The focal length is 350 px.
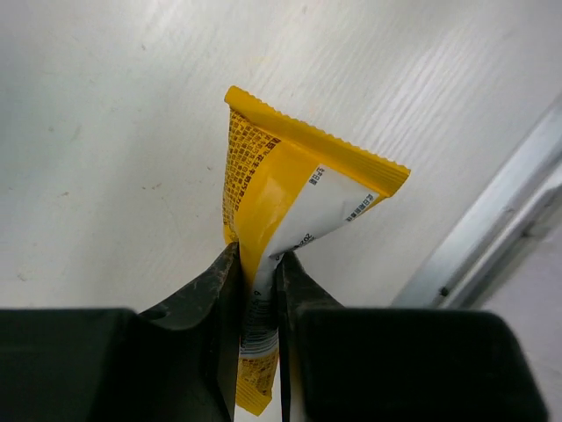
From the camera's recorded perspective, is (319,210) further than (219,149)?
No

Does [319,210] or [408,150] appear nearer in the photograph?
[319,210]

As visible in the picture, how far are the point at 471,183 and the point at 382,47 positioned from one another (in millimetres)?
88

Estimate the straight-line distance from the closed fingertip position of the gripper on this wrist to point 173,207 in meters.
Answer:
0.077

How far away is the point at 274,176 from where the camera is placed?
0.378 ft

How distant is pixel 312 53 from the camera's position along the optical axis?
17.7 centimetres

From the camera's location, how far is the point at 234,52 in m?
0.179

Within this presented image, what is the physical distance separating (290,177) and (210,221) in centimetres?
9.9

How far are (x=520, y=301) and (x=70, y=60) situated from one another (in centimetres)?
28.8

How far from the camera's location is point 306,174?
0.113 metres

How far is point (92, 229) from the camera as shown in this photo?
20.7 cm

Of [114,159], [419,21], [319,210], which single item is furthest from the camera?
[114,159]

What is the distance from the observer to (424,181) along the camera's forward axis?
18.9cm

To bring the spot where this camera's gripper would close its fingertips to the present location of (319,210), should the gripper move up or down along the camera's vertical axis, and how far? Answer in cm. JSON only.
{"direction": "up", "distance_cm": 1.8}

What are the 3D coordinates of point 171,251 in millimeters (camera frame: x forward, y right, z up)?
(207, -62, -22)

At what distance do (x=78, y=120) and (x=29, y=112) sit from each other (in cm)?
2.9

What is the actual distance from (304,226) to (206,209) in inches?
3.94

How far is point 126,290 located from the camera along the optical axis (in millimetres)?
216

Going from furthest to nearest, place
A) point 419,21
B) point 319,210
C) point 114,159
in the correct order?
point 114,159
point 419,21
point 319,210

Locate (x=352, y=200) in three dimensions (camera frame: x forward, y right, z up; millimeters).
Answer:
(113, 26, 4)

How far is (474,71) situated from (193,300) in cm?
17.8

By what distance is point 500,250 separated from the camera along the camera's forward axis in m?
0.198

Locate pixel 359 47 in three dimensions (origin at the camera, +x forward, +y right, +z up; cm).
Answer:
(17.5, 4.4, 8.5)

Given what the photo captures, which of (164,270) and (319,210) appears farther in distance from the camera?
(164,270)

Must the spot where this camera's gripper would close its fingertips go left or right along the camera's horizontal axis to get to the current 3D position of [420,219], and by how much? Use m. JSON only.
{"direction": "right", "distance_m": 0.088}

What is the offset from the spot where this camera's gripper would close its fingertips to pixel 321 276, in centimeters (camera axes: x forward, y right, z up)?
(5.6, 3.4, -2.0)

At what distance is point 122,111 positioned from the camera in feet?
0.623
